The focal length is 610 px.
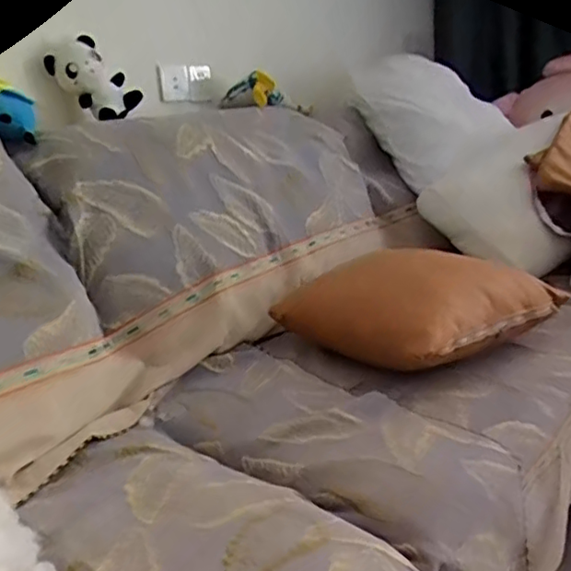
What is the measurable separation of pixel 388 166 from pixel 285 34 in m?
0.500

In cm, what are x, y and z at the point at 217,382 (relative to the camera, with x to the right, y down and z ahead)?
(-14.1, 20.3, 126.4)

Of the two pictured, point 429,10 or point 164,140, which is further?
point 429,10

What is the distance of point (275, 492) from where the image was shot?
2.825 feet

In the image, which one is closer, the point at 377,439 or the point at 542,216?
the point at 377,439

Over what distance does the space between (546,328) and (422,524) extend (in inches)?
22.76

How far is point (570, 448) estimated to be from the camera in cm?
106.4

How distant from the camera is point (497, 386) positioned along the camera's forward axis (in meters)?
1.103

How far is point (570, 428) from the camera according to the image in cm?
104.6

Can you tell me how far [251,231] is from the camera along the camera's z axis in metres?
1.412

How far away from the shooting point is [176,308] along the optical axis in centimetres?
124.9

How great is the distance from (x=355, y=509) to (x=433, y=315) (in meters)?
0.388

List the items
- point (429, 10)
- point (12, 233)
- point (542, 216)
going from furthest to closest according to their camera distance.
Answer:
point (429, 10) → point (542, 216) → point (12, 233)

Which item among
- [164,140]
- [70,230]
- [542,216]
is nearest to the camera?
[70,230]

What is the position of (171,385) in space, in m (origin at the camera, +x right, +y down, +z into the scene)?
(-0.222, 0.195, 1.183)

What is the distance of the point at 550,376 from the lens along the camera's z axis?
3.812 ft

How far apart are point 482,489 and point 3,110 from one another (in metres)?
1.112

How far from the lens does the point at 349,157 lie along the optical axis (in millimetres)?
1788

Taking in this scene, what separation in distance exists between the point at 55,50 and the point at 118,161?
14.63 inches

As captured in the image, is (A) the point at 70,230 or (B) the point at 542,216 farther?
(B) the point at 542,216

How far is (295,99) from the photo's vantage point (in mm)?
2010

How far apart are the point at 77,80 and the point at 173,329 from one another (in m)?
0.646

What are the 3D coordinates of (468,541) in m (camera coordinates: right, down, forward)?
(0.243, 0.340, 0.805)
